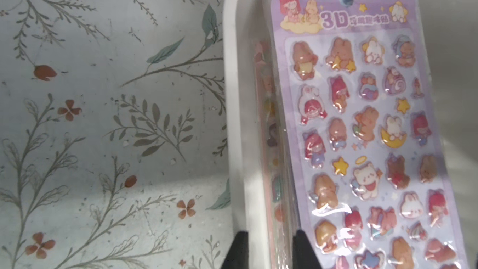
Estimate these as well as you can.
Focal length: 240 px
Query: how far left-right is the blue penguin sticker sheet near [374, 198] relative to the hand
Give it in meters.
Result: Right by 0.057 meters
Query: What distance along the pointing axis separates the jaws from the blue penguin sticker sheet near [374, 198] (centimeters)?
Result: About 3.3 centimeters
